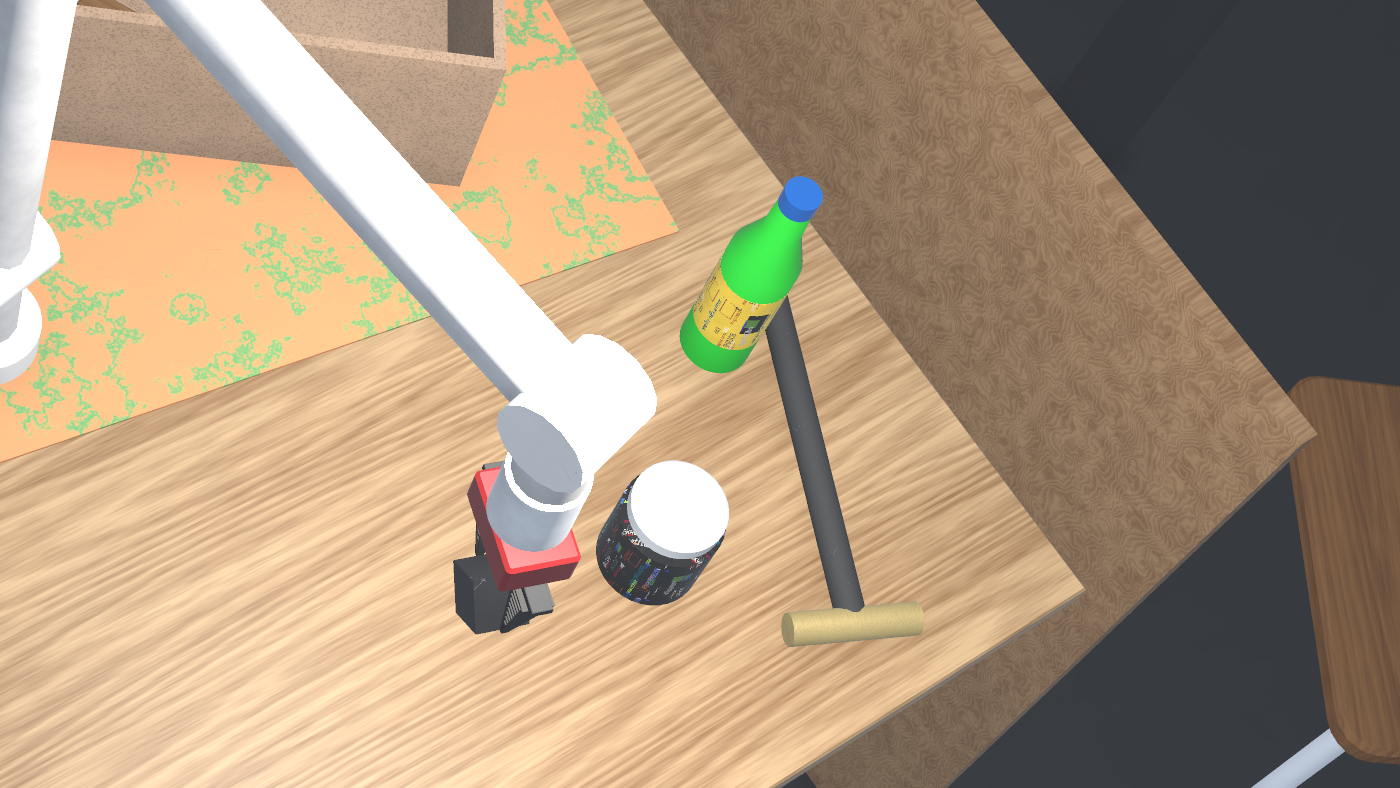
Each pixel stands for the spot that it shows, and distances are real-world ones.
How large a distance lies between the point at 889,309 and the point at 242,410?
73.1 centimetres

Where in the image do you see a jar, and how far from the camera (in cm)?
(662, 533), 206.0 cm

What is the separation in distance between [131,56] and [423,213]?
591 millimetres

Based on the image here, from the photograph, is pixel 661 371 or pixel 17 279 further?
pixel 661 371

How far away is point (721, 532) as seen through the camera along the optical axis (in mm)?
2075

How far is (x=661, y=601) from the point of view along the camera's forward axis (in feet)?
6.986

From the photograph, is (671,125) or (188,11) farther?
(671,125)

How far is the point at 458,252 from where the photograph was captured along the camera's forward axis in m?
1.582

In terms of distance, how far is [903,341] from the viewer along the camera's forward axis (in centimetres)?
262.0

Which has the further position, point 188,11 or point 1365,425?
point 1365,425

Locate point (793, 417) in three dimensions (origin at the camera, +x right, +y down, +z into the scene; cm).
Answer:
(7.5, 1.9, 223.4)

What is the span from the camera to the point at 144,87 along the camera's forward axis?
6.956ft

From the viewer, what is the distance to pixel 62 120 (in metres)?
2.154

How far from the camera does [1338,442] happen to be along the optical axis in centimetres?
298.9

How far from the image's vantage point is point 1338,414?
9.866 feet

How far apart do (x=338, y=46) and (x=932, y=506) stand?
0.604 metres

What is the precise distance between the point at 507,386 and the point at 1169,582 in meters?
1.947

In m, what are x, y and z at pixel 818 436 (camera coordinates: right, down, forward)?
(0.095, 0.034, 2.227)
